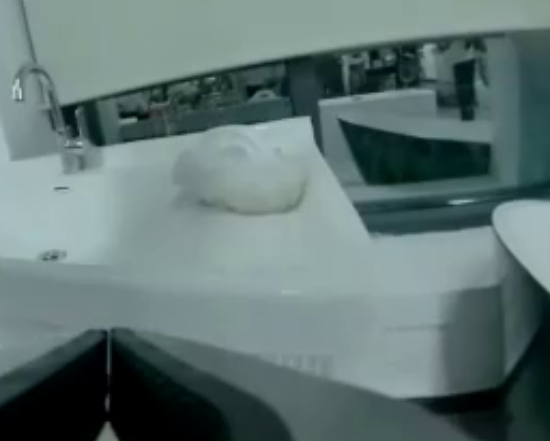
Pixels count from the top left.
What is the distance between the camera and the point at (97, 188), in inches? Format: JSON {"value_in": 22.1}
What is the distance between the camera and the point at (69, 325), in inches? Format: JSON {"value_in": 8.3}
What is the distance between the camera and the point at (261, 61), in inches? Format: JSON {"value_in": 30.2}
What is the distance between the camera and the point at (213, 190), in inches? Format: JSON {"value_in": 15.3}
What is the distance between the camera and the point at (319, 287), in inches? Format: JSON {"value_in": 7.8}
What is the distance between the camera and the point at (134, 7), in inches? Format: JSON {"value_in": 27.1}
